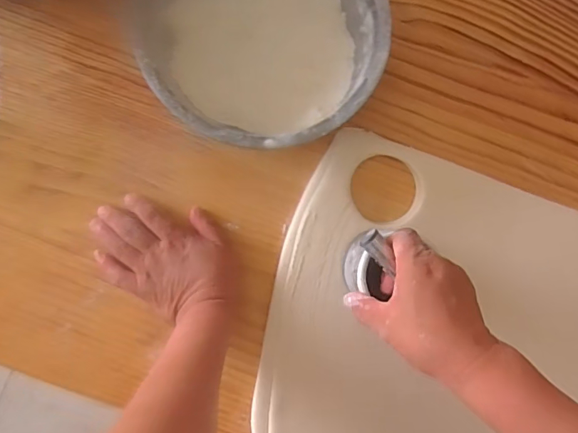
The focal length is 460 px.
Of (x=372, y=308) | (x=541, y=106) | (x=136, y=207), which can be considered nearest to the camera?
(x=372, y=308)

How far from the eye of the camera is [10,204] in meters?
0.477

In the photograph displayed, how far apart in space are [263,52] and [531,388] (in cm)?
39.7

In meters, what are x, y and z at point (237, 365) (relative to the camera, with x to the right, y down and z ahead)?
(-0.053, 0.153, 0.496)

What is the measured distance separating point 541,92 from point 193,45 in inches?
15.56

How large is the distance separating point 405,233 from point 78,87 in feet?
1.187

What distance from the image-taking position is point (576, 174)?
51.9cm

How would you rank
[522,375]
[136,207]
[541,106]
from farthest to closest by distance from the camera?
[541,106] > [136,207] > [522,375]

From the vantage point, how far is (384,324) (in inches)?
14.20

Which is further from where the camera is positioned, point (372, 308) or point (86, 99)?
point (86, 99)

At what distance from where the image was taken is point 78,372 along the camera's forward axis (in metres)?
0.484

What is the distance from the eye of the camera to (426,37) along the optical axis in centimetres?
50.8

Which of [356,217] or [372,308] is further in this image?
[356,217]

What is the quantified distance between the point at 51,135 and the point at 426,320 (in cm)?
40.0

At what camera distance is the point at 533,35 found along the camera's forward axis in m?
0.514

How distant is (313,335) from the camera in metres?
0.478

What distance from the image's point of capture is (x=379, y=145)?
489 millimetres

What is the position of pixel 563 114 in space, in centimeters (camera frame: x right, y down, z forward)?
(32.1, -11.9, 51.9)

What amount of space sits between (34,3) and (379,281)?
438 millimetres

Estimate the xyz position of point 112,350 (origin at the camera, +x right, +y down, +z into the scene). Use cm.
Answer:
(-17.6, 13.3, 48.5)

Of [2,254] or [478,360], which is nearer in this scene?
[478,360]

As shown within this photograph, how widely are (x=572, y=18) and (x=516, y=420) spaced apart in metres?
0.458

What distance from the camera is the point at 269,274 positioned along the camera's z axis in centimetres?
49.1
